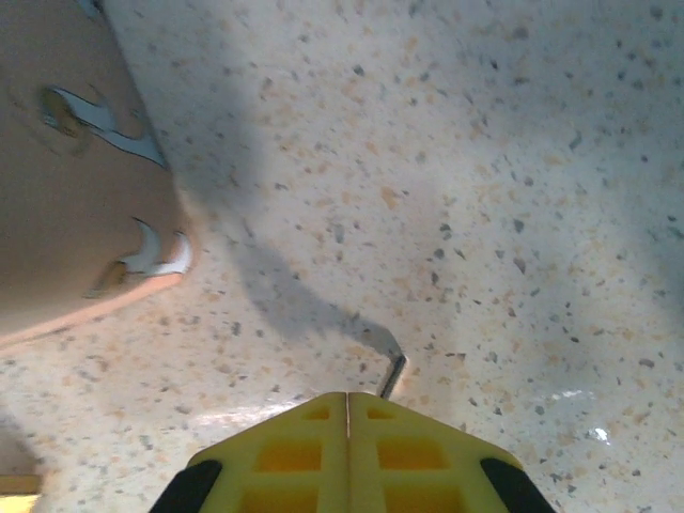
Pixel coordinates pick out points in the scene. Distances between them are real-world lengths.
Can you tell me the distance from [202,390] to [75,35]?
101 millimetres

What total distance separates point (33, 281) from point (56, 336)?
0.251ft

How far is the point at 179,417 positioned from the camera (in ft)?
0.42

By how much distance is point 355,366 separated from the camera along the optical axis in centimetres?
11.6

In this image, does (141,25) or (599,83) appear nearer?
(599,83)

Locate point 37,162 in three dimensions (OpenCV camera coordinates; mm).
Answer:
(-56, -18, 76)

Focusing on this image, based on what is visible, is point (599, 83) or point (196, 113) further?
point (196, 113)

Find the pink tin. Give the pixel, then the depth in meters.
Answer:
[64, 191], 0.080 meters

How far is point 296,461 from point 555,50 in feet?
0.36

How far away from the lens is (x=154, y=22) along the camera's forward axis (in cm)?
12.2

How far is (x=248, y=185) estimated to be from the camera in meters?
0.12

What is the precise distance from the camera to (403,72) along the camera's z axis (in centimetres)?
10.9

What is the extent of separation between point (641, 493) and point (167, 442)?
13.1 centimetres

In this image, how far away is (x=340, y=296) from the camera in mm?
116

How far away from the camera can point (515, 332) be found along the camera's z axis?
0.11 m

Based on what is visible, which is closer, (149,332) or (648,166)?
(648,166)

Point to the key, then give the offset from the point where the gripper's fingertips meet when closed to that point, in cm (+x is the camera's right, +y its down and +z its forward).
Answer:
(395, 370), offset (1.3, -0.5, 2.1)

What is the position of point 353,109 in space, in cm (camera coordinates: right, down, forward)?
(0.3, -4.1, 11.2)

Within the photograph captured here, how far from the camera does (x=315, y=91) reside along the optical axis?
114 mm
